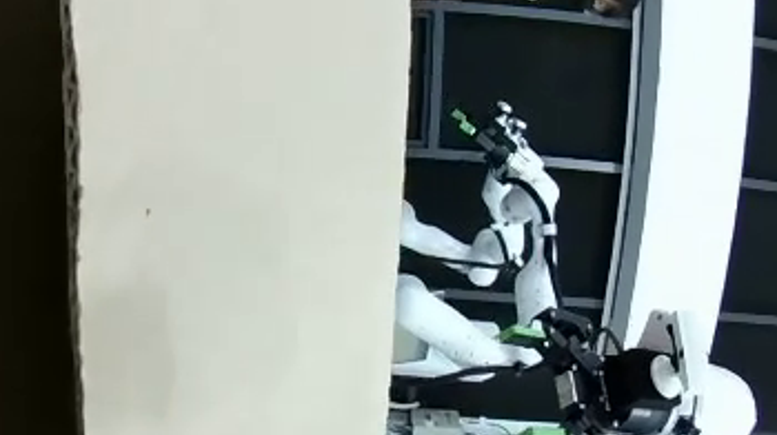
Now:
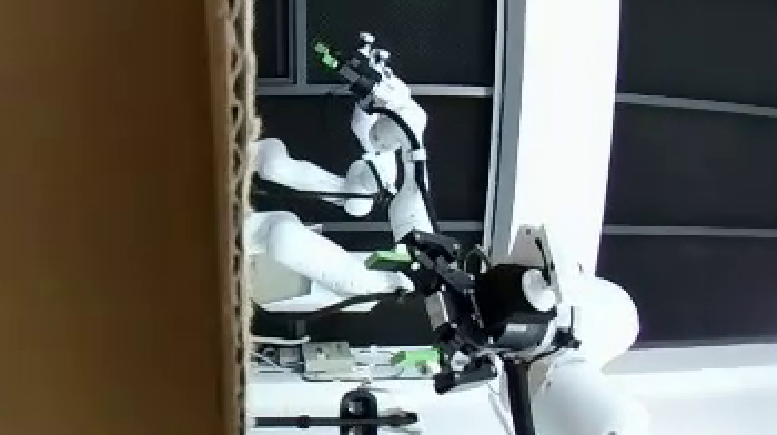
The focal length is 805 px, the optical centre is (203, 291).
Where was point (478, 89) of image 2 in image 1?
[607, 165]
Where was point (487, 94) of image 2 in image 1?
[616, 170]
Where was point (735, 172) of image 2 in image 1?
out of view
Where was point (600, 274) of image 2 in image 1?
[714, 360]
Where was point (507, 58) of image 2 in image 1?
[637, 135]
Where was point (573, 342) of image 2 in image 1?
[693, 431]
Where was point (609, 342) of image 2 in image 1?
[726, 433]
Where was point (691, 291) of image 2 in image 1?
out of view
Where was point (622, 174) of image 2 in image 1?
[743, 260]
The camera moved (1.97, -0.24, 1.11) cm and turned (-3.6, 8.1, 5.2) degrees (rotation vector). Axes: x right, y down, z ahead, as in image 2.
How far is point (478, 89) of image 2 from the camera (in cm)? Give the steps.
Same point in image 1: (607, 165)
Lens distortion: too large to triangulate
Estimated depth ≈ 443.7 cm
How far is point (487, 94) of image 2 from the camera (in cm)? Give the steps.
Same point in image 1: (616, 170)
Lens distortion: too large to triangulate
Estimated depth ≈ 443.8 cm
